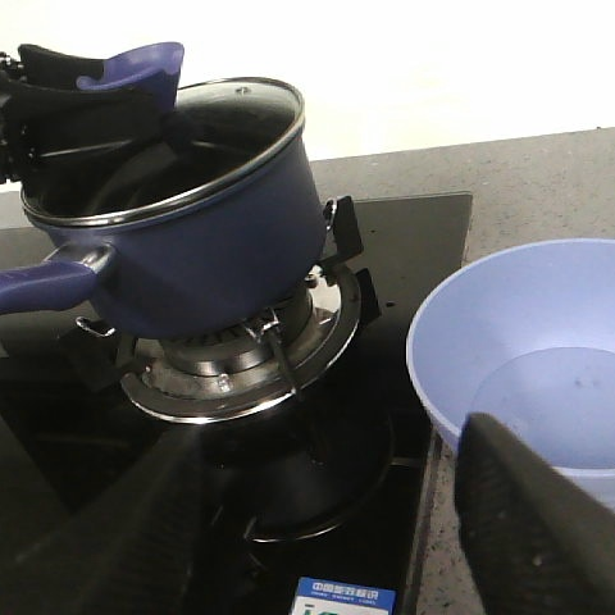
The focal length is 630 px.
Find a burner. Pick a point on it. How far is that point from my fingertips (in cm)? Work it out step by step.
Where the fingertips would meet: pixel (335, 464), depth ≈ 11.7 cm
Burner: pixel (233, 372), depth ≈ 40.2 cm
Ahead = object depth - fingertip depth = 40.2 - 11.7 = 28.5 cm
Right of the fingertips ≈ -6.4 cm
Down from the fingertips ≈ 1.8 cm
Total distance = √(ahead² + right² + down²) = √(28.5² + (-6.4)² + 1.8²) = 29.3 cm
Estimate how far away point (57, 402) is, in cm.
44.4
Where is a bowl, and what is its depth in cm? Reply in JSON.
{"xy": [596, 345], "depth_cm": 34.0}
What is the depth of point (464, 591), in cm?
27.5
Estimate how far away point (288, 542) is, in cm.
31.1
